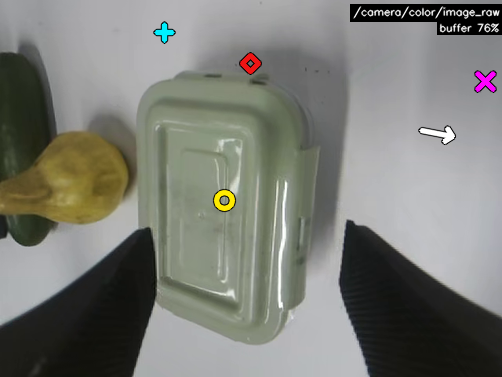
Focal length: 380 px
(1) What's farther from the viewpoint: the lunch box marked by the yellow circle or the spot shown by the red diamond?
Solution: The spot shown by the red diamond.
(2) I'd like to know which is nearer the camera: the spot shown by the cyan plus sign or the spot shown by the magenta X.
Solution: The spot shown by the magenta X.
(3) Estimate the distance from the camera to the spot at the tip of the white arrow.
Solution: 19.2 centimeters.
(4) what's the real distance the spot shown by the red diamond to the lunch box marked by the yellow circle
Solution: 9.3 centimeters.
